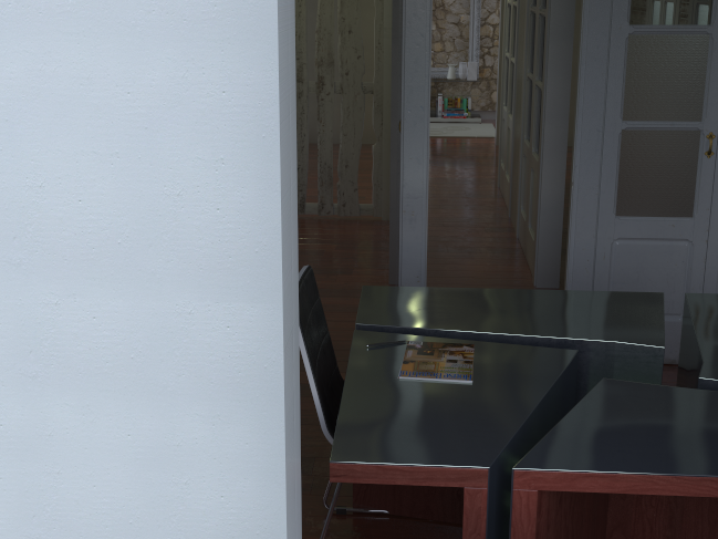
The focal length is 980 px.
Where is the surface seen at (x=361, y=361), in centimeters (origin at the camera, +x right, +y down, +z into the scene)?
(1, 29, 310)

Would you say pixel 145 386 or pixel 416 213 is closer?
pixel 145 386

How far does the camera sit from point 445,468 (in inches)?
96.7

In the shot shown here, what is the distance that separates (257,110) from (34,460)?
0.83 m

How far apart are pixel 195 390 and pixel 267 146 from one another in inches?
19.3

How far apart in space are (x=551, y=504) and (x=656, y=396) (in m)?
0.52

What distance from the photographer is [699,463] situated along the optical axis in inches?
97.5

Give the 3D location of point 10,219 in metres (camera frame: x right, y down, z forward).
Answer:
(-0.64, -0.09, 1.78)

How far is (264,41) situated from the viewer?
1660 millimetres

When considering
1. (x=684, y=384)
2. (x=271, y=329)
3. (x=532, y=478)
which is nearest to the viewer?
(x=271, y=329)

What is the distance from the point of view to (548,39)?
559cm

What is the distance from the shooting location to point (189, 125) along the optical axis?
5.61 feet

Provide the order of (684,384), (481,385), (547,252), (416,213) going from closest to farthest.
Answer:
1. (481,385)
2. (684,384)
3. (416,213)
4. (547,252)

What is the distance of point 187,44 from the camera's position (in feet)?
5.48

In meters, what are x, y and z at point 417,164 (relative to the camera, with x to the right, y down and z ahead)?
(0.28, -0.50, 4.60)

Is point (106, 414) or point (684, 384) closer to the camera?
point (106, 414)

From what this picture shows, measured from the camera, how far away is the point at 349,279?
6.13m

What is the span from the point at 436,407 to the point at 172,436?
1.06m

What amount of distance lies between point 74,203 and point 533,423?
154cm

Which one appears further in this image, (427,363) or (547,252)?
(547,252)

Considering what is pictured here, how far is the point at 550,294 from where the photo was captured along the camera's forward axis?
12.3 ft

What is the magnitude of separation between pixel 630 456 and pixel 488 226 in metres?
5.00

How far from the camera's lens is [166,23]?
65.4 inches
